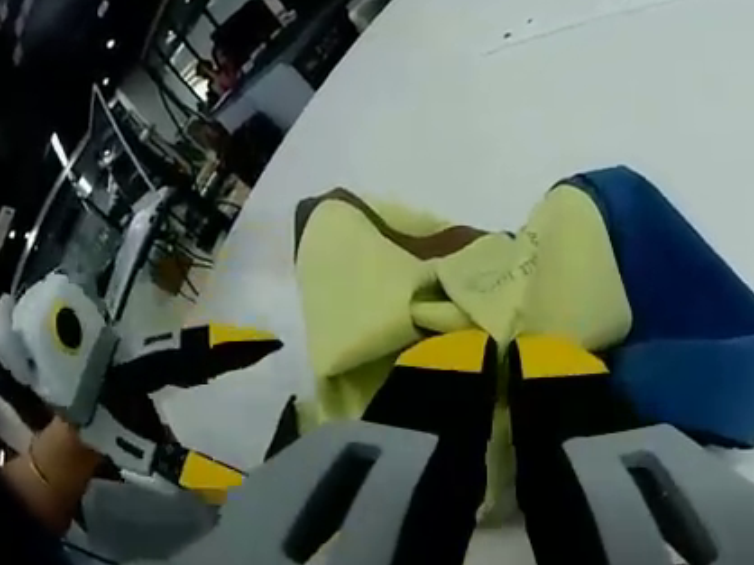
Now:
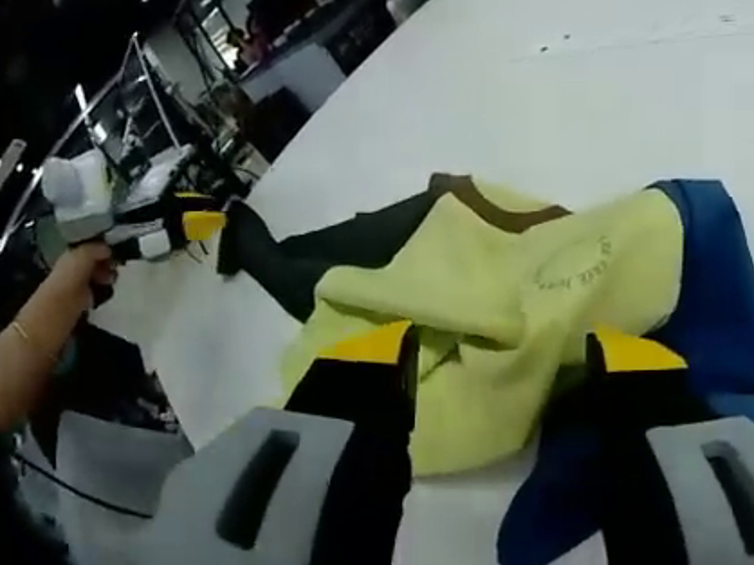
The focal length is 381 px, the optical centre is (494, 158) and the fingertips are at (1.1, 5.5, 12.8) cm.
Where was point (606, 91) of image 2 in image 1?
[576, 71]
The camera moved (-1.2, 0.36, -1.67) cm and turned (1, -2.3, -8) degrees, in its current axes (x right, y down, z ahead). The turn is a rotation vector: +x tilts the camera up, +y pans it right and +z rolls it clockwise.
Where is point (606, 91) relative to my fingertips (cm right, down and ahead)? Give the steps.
Same point in image 1: (576, 71)
Lens distortion: small
Without the rotation = (576, 71) rotated by (-1, 2.3, 8) degrees = (603, 90)
Parallax in x = 603 - 606 = -3 px, too small to triangulate
Depth by eye ≈ 34.8 cm
Right of the camera ≈ 10.7 cm
Down from the camera ≈ -6.4 cm
From the fingertips = (right, down, depth) - fingertips = (10.7, -6.4, 34.8) - (1.1, 5.5, 12.8) = (9.6, -11.9, 22.0) cm
Between the fingers? no
